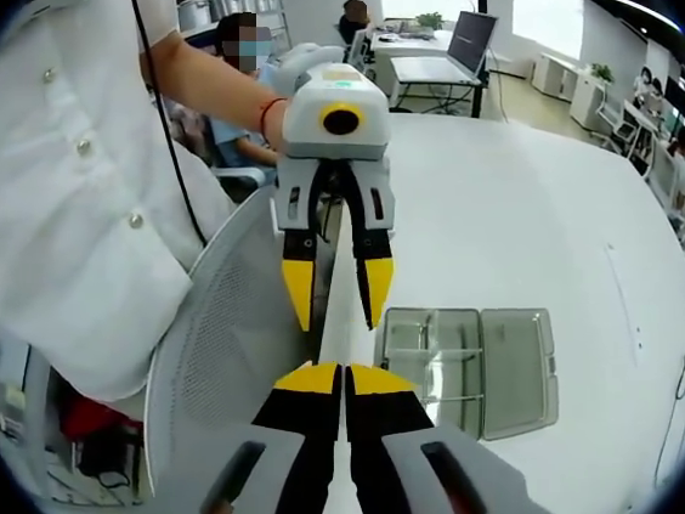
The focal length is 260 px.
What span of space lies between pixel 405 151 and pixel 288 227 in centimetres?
46.9

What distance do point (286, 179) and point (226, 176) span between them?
86.8 cm

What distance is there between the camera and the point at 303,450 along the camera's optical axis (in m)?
0.052

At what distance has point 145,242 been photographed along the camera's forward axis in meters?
0.161

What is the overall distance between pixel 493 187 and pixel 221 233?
0.493m

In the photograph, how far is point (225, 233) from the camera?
26.2 centimetres

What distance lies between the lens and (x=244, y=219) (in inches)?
11.04

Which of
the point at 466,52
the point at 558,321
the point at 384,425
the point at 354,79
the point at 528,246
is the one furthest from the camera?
the point at 466,52

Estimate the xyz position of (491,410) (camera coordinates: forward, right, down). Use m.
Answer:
(0.217, 0.168, 0.175)

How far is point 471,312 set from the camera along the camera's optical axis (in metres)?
0.273

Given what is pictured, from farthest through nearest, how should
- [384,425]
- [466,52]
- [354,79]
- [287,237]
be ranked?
[466,52] > [287,237] > [354,79] > [384,425]

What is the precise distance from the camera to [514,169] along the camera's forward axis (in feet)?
1.554

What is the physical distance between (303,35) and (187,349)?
13.094ft

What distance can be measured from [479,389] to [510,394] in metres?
0.049

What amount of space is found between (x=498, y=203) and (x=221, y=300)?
0.485m

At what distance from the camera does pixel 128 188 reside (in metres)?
0.147

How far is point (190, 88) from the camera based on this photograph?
220 mm

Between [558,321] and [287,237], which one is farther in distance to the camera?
[558,321]

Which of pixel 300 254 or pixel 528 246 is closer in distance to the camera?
pixel 300 254

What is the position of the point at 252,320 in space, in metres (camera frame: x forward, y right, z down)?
(0.281, -0.105, 0.074)

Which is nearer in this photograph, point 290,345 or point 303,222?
point 303,222

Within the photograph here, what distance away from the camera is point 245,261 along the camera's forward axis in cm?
28.2

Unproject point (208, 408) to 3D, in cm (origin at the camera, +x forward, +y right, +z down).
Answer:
(20.1, -13.5, 15.5)
